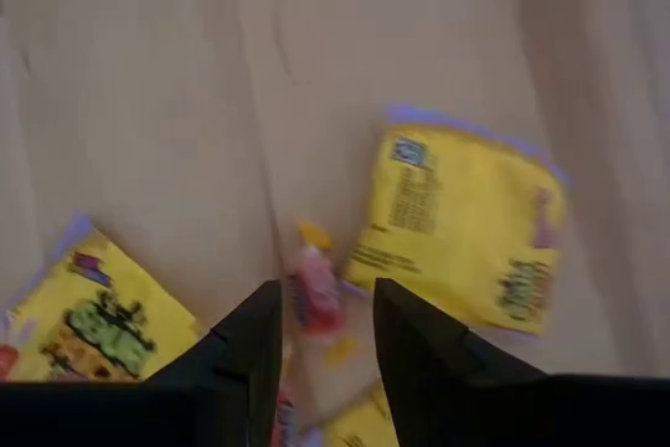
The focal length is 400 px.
### To get my fingers lined up with the yellow candy packet @ (463,230), which way and how far do I move sideways in centimeters? Roughly is fine. Just the number. Use signs: + is right.
6

### Give me the depth of the yellow candy packet @ (463,230). (Unit: centimeters) Roughly is fine. Just the number.
15

